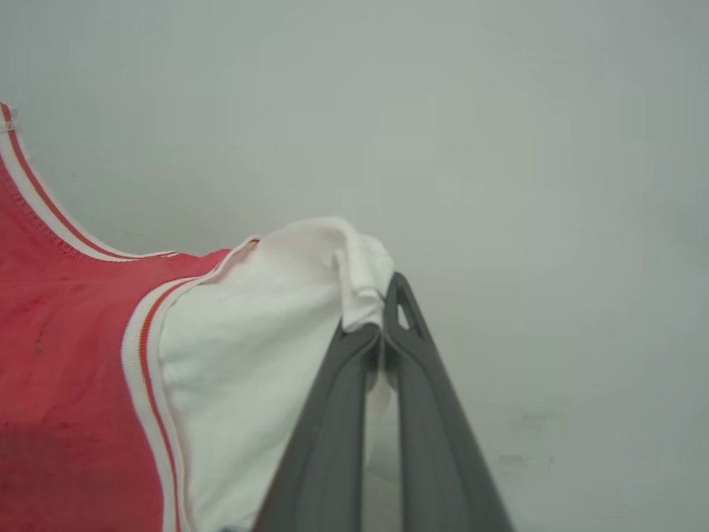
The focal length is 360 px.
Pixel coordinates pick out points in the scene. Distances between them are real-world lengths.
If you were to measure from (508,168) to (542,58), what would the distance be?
4.86 inches

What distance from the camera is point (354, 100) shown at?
448 millimetres

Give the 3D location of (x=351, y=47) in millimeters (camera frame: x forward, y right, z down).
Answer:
(426, -3, -261)

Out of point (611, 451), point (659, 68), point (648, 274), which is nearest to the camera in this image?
point (659, 68)

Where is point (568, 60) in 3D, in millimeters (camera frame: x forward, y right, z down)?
(367, 231, -223)

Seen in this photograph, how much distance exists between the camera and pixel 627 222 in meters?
0.42

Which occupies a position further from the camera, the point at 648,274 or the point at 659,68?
the point at 648,274

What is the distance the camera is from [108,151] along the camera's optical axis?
0.56 metres

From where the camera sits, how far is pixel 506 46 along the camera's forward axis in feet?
1.26

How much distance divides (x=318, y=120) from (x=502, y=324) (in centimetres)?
38.2

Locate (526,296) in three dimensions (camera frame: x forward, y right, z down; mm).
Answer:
(490, 240, 42)

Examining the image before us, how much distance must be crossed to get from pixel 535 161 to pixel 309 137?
0.29m

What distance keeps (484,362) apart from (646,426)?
278 mm

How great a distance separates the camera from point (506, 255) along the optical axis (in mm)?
475

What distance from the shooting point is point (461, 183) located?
45.4 centimetres

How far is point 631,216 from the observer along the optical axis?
0.42 metres

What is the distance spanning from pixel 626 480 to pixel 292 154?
758 mm

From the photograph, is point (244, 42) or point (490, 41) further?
point (244, 42)

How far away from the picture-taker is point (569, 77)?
37.5 cm

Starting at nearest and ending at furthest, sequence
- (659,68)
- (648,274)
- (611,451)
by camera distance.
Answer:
(659,68) < (648,274) < (611,451)

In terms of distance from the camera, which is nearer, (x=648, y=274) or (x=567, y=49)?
(x=567, y=49)

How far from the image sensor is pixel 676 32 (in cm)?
30.6

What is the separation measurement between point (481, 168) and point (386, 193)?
12.5 centimetres
